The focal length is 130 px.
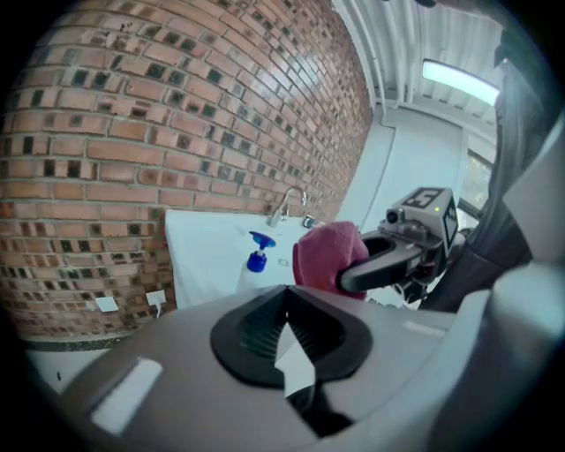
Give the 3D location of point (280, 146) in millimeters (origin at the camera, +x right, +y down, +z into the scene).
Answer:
(-22, -385, 609)

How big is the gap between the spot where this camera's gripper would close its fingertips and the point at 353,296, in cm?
7.0

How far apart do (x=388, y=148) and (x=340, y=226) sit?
213.7 centimetres

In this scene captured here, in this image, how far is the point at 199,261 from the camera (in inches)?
11.63

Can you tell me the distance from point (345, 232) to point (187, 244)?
390mm

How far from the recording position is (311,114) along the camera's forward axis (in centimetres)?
63.9

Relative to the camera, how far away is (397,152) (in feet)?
4.391

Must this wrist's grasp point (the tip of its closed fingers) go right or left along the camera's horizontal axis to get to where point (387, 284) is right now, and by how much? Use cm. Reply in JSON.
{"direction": "right", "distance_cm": 10.0}

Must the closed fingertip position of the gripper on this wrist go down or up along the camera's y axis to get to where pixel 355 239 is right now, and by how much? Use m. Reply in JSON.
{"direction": "up", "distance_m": 0.036}

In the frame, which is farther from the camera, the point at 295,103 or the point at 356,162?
the point at 356,162

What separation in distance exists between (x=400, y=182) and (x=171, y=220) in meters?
2.180

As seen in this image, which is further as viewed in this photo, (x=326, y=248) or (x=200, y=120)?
(x=200, y=120)

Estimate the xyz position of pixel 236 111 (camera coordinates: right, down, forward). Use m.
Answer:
(-0.176, -0.408, 0.381)

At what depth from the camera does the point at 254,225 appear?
644mm

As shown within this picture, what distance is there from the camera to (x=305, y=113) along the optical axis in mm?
606

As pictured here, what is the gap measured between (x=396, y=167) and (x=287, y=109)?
1.703 meters

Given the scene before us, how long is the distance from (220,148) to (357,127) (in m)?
1.492

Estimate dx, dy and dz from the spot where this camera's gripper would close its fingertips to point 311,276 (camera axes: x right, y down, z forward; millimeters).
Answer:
(20, 2, 24)

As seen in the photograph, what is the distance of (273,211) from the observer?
0.792 meters

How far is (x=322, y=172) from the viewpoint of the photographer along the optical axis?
102.1cm

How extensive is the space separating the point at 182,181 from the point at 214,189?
126mm

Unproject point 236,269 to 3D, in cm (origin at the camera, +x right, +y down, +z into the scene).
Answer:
(-13.5, 12.7, 34.8)

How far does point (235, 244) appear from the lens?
1.484ft

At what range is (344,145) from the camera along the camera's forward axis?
1115 millimetres

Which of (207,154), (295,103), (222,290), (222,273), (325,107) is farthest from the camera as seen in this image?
(325,107)

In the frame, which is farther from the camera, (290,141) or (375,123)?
(375,123)

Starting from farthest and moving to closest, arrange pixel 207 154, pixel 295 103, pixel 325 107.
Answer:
pixel 325 107, pixel 295 103, pixel 207 154
